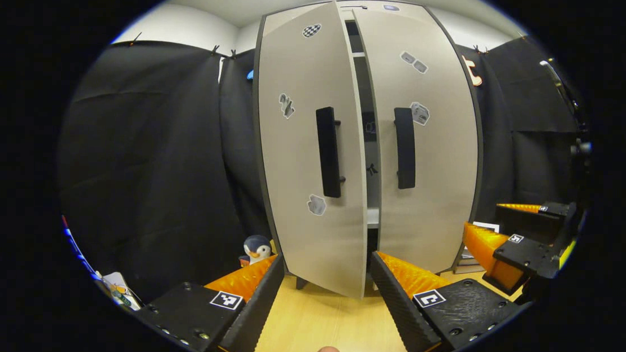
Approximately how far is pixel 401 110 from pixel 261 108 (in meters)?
0.28

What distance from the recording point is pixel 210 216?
788 mm

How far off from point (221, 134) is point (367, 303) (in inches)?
40.90

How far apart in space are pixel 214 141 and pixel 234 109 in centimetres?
22.0

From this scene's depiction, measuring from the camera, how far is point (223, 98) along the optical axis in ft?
2.73

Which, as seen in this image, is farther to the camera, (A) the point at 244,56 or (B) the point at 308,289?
(A) the point at 244,56

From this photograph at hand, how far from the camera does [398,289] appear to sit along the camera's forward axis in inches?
3.17

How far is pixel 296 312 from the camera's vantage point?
0.39m

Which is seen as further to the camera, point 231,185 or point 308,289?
point 231,185

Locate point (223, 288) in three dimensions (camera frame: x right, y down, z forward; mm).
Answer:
(-60, 80, 83)

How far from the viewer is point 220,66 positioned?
0.81 meters

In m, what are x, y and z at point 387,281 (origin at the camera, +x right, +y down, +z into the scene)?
(0.050, 0.085, 0.099)

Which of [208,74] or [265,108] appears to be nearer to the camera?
[265,108]

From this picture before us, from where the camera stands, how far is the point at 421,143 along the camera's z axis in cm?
26.6

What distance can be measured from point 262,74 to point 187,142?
0.59 meters

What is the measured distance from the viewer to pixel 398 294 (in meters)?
0.08

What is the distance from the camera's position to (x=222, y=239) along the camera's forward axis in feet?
2.73

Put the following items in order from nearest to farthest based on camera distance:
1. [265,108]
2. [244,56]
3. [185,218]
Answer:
1. [265,108]
2. [185,218]
3. [244,56]

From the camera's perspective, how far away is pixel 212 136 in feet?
2.65

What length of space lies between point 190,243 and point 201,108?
741 millimetres

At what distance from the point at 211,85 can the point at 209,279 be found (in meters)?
1.17

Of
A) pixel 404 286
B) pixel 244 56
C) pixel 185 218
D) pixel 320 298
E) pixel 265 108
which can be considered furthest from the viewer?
pixel 244 56

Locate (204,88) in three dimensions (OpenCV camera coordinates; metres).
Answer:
(-0.588, -0.518, 0.718)
